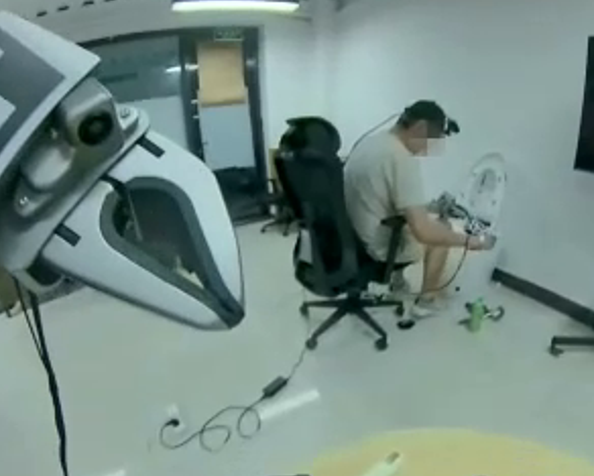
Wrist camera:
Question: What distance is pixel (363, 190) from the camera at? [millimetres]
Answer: That's 2170 millimetres.

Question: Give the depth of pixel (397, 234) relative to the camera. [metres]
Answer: I'd say 2.173 metres.

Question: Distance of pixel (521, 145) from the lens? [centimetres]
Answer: Approximately 274.8 centimetres.

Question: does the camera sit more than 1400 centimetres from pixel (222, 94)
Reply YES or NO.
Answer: NO.

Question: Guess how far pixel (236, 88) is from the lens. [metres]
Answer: It's 6.864 metres away.

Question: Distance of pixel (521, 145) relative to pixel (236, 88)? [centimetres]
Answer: roughly 585.9 centimetres

